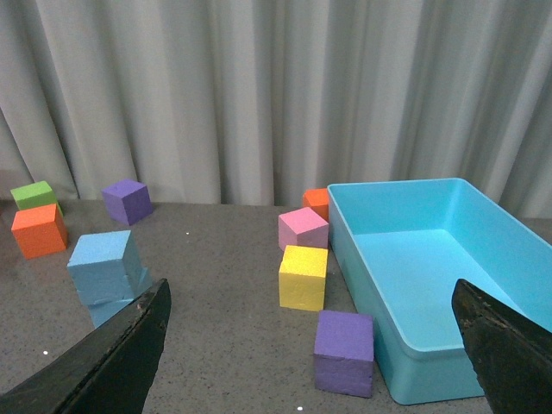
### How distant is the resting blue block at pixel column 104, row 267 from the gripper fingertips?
It's 0.335 m.

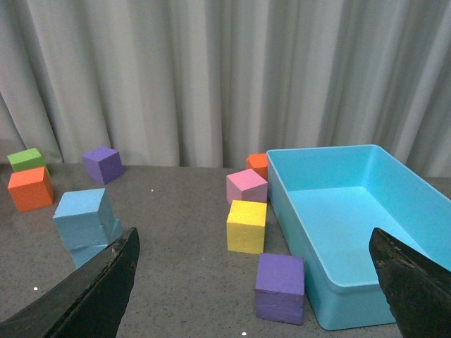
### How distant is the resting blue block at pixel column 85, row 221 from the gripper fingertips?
It's 0.336 m.

